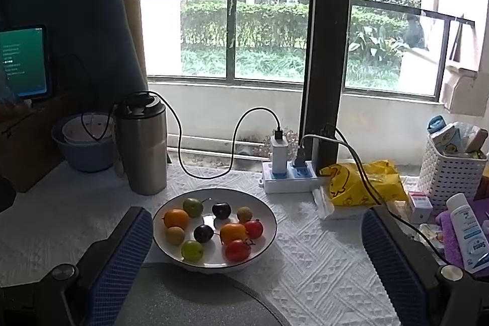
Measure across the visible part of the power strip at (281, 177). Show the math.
Physical size: about 10.3 cm
Edge pixels: (261, 178), (318, 176)
Apparent size = sqrt((318 - 261)^2 + (178 - 176)^2) = 57 px
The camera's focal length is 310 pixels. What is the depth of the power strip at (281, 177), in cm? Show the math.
Distance from the camera = focal length * physical size / apparent size = 310 * 10.3 / 57 = 56.0 cm
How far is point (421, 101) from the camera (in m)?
1.930
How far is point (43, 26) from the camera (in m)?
0.561
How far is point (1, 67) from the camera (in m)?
0.451
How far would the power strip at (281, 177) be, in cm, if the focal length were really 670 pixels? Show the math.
Distance from the camera = focal length * physical size / apparent size = 670 * 10.3 / 57 = 121.1 cm
